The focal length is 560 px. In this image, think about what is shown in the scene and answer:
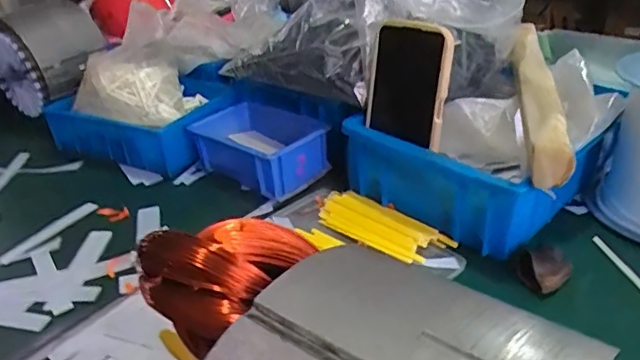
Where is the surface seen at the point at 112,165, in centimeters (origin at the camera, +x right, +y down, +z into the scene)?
(-25.5, -1.7, 69.2)

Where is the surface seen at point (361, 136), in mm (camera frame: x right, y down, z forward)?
(40, -42, 547)

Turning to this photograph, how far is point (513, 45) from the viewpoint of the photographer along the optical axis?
0.64 metres

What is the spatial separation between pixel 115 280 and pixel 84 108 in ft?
0.97

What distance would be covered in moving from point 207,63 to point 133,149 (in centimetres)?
14.8

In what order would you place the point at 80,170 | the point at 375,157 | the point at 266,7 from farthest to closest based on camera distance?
the point at 266,7 > the point at 80,170 > the point at 375,157

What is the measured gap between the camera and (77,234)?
0.56 m

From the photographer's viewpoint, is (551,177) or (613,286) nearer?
(551,177)

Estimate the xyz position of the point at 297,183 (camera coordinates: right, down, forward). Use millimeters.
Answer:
(-25, 4, 617)

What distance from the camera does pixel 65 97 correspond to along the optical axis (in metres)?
0.73

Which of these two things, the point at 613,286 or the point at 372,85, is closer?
the point at 613,286

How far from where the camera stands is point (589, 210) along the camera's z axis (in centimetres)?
56.2

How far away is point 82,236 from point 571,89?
524mm

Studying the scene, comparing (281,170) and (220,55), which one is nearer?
(281,170)

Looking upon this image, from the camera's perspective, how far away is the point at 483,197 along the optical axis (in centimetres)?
48.3

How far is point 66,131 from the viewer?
692mm

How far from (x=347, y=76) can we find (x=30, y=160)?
41.7 centimetres

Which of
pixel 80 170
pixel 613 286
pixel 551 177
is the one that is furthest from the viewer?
pixel 80 170

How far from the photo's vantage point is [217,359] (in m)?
0.17

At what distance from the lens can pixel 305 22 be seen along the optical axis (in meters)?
0.62

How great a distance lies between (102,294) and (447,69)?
0.36 m

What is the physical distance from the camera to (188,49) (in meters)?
0.74

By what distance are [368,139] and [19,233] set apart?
1.213ft
